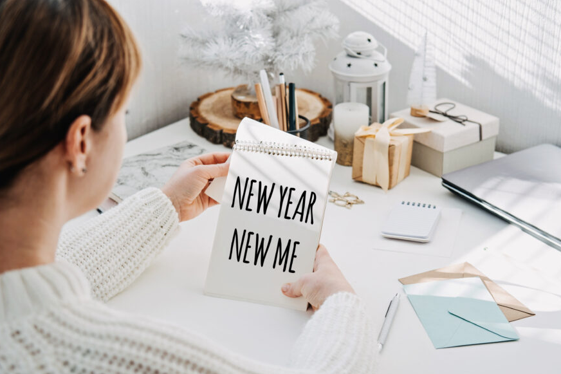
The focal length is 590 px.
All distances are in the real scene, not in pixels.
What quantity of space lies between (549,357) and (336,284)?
0.96 ft

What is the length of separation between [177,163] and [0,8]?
73cm

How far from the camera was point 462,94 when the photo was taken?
1.41m

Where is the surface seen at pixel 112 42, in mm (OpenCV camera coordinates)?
(-166, -142, 586)

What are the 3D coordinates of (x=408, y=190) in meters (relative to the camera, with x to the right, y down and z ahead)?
(0.26, 0.01, 1.19)

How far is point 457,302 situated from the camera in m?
0.86

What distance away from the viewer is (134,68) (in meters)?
0.62

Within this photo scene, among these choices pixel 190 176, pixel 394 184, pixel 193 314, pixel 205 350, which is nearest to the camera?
pixel 205 350

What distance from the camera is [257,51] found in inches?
50.5

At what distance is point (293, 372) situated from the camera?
0.65m

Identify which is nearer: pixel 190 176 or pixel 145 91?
pixel 190 176

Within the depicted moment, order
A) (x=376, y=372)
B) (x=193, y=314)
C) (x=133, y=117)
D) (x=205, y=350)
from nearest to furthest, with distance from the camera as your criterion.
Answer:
(x=205, y=350) → (x=376, y=372) → (x=193, y=314) → (x=133, y=117)

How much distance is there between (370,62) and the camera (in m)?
1.30

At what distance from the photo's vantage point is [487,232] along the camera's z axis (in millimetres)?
1035

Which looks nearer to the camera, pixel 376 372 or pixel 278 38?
pixel 376 372

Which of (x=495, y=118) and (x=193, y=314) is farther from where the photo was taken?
(x=495, y=118)

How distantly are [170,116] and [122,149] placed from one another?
0.90 metres

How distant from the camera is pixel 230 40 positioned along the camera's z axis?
131 cm

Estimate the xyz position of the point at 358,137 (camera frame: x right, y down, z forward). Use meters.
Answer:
(0.16, -0.10, 1.19)

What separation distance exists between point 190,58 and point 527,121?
78cm

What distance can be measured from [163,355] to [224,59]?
866 mm

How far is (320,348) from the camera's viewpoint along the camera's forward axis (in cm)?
71

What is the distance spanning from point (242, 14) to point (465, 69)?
0.54 meters
